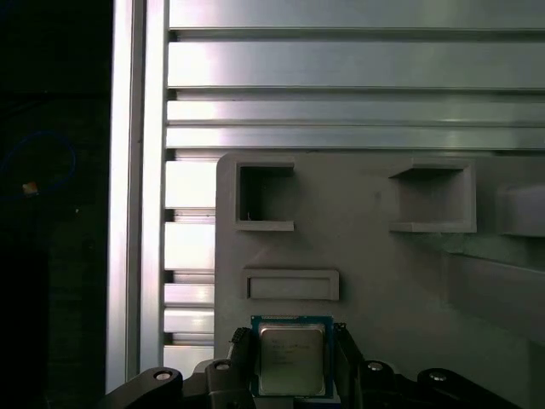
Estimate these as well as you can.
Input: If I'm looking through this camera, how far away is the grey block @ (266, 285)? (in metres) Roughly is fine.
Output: 0.20 m
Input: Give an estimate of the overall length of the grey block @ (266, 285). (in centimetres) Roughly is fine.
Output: 6 cm
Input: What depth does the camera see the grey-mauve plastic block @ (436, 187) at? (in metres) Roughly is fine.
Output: 0.20 m
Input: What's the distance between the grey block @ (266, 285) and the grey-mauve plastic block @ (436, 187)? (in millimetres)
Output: 118 mm
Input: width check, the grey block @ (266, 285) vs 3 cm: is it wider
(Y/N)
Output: N
